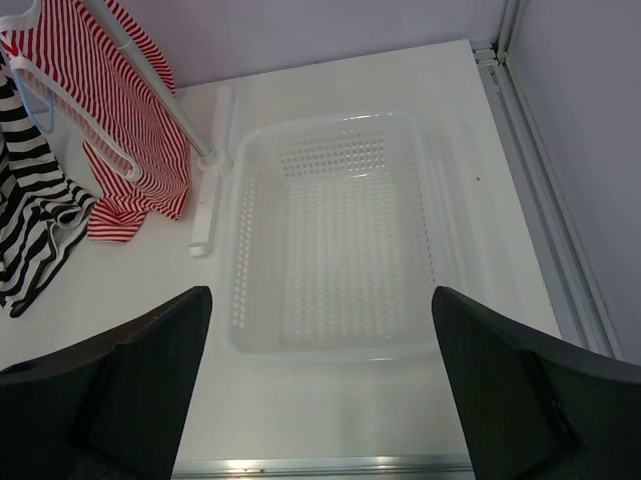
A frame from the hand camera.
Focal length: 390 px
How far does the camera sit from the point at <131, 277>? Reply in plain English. Looks like 24.8 inches.
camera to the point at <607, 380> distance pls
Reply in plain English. It's about 2.4 inches away.
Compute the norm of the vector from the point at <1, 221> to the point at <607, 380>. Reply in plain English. ~35.8 inches
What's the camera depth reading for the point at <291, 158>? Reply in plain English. The depth is 24.3 inches.
